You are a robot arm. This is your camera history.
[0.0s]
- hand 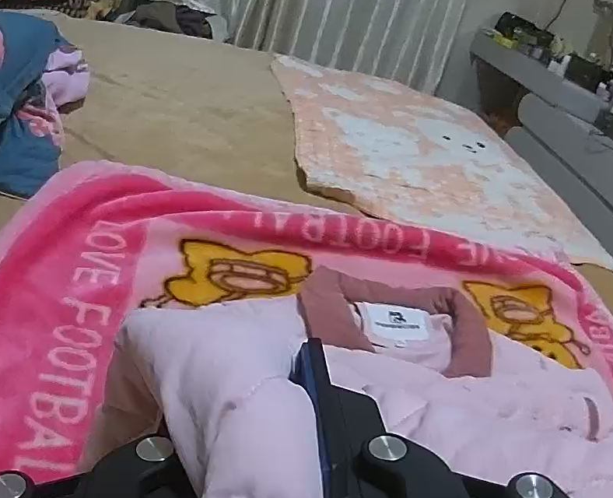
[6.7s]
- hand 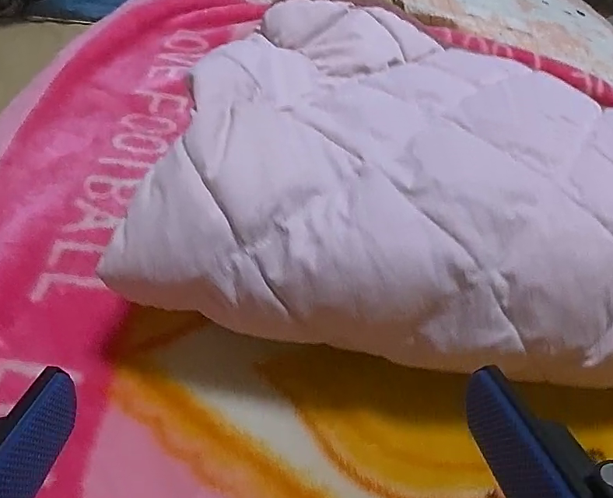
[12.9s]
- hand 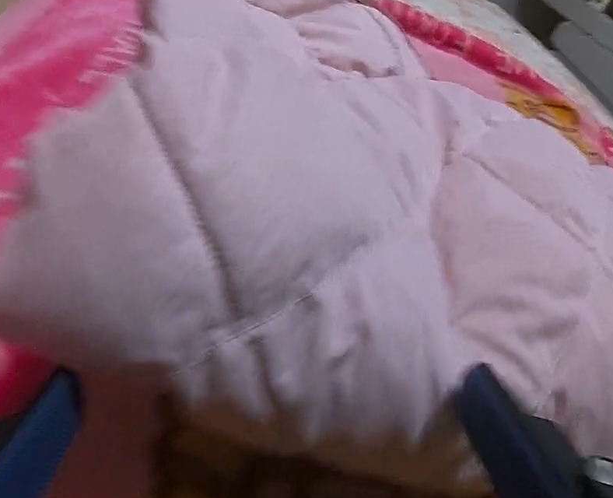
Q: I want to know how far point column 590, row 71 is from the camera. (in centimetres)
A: 186.5
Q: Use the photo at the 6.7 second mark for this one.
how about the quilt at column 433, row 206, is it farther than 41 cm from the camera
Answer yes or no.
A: No.
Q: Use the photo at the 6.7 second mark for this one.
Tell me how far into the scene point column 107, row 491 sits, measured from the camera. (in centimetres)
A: 18.8
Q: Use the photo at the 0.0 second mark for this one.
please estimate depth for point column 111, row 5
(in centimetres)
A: 194.0
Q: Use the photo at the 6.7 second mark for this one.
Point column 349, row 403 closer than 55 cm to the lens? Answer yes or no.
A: Yes.
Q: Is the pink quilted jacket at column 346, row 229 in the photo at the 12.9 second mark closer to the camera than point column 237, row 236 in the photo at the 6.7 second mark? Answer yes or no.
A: Yes.
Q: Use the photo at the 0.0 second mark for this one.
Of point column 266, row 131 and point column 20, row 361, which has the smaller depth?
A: point column 20, row 361
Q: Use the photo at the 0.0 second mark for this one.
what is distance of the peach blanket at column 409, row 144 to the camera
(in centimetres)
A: 115.0
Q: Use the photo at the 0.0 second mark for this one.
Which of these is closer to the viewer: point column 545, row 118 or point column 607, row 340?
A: point column 607, row 340
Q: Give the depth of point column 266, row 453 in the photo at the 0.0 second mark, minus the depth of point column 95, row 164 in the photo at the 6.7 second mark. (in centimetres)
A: -26.4
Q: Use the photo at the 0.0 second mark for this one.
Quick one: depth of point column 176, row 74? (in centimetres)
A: 113.1
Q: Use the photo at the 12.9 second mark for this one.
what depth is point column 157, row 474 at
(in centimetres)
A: 15.4
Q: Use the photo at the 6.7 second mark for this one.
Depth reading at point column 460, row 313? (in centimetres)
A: 20.1
